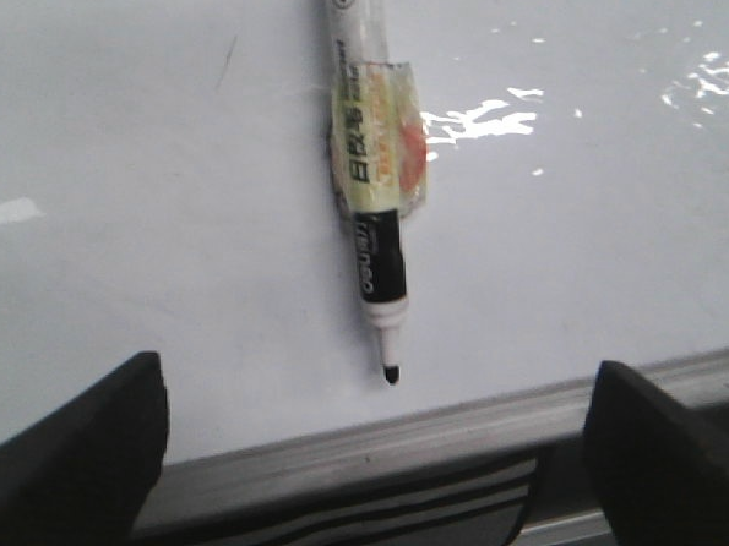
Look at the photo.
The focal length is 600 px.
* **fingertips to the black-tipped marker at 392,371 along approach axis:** 6.5 cm
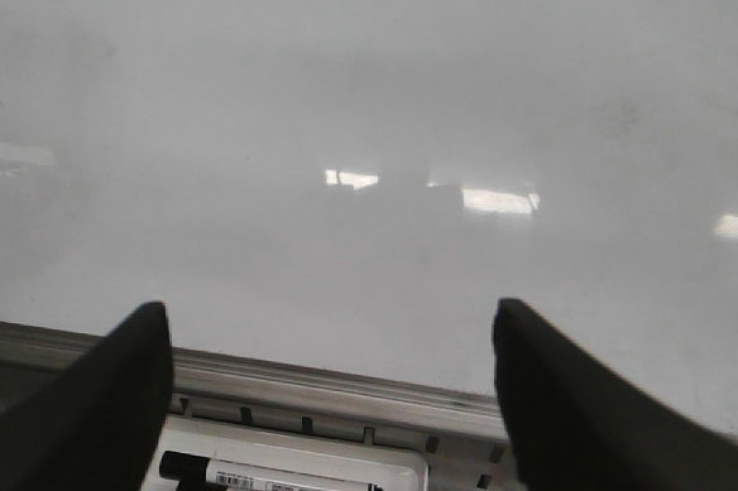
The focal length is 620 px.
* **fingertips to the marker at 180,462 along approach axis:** 21.7 cm
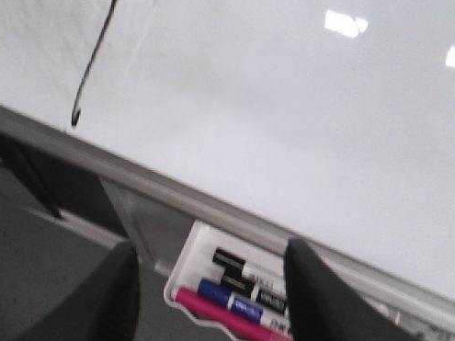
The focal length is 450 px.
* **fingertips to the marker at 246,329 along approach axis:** 22.0 cm
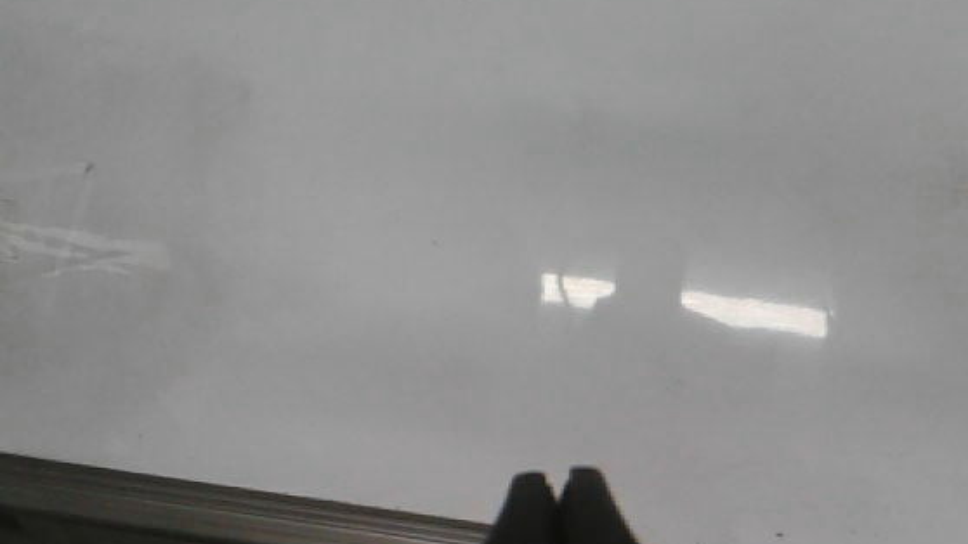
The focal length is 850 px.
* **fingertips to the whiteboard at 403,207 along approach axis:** 17.5 cm
